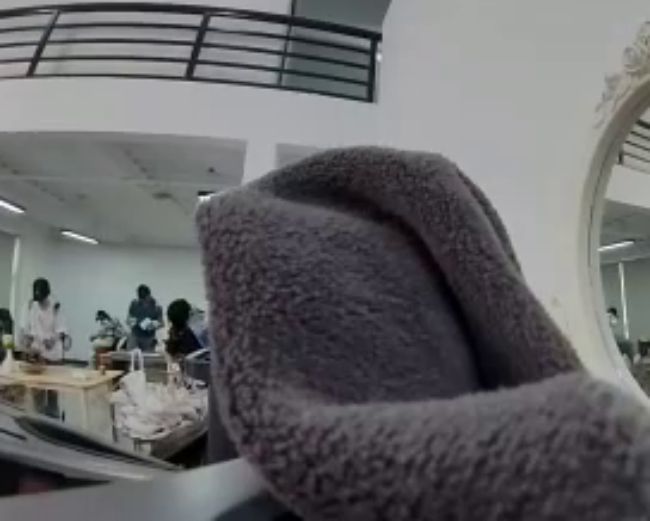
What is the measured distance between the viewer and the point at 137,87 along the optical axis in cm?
266.2

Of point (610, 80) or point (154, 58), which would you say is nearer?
point (610, 80)

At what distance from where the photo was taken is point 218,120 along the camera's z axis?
2.64 m

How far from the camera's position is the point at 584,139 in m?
0.55

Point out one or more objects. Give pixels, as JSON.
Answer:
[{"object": "grey cloth", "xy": [428, 374]}]

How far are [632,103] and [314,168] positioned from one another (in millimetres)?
680

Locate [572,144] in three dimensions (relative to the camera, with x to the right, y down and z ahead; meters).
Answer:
(0.479, -0.236, 0.584)

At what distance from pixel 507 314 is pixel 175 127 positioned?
2.96 m

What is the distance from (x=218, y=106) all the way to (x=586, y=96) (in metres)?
2.63

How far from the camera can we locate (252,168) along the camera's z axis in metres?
2.60

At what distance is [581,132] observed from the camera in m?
0.55

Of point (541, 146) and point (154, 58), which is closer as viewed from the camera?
point (541, 146)

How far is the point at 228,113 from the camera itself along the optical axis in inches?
104.50

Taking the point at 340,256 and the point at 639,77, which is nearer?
the point at 340,256

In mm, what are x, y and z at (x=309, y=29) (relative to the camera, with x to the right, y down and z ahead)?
(-224, -2018, 2940)

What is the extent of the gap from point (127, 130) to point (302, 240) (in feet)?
10.11

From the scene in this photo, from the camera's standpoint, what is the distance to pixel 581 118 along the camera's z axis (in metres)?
0.55

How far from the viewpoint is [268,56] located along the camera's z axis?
2866 millimetres
